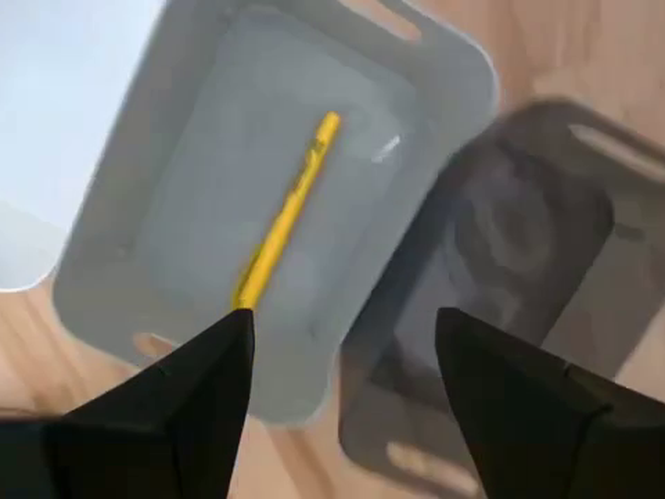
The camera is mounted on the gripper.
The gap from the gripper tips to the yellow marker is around 16.8 cm.
